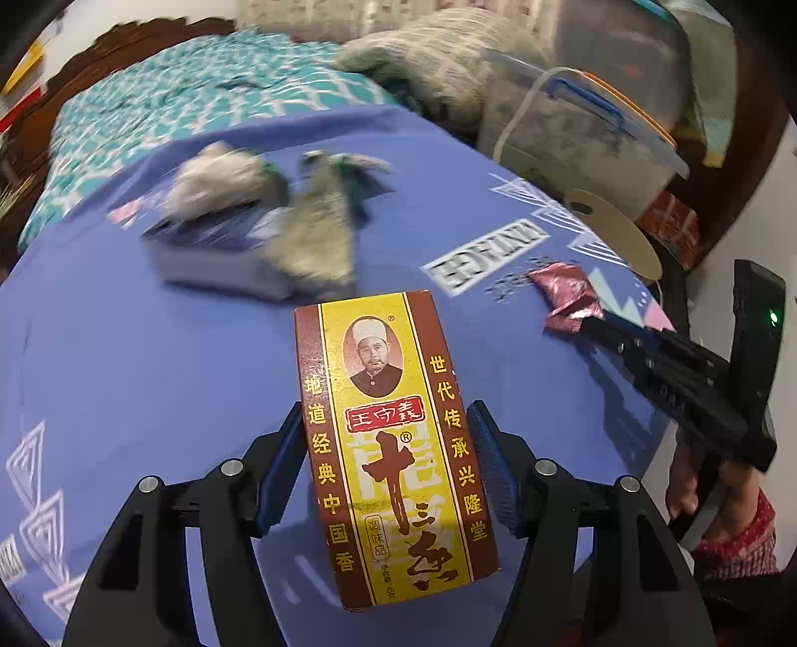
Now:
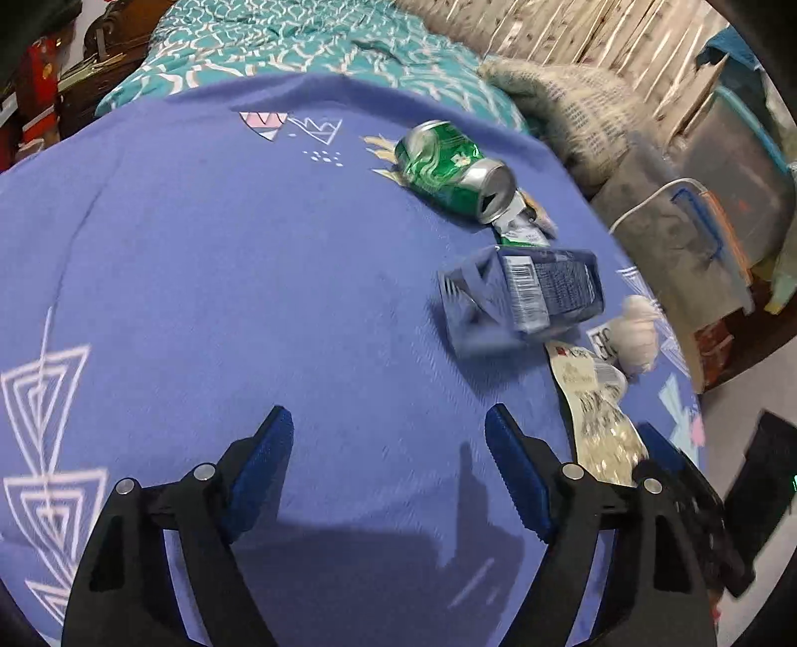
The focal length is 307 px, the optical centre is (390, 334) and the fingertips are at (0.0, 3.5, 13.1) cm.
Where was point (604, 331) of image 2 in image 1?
[458, 257]
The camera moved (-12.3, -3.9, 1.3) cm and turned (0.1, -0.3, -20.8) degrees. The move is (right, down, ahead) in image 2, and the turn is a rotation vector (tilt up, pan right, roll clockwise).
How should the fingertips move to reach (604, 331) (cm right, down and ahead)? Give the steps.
In image 1: (458, 257)
Lens distortion: too large to triangulate
Estimated depth: about 23.4 cm
Right of the camera: about 19.9 cm
Down from the camera: about -0.3 cm
Offset = (right, down, depth) - fingertips = (19.9, -0.3, 23.4) - (0.0, 3.5, 13.1) = (19.9, -3.8, 10.3) cm
If I closed now, would that point be between the fingertips? no
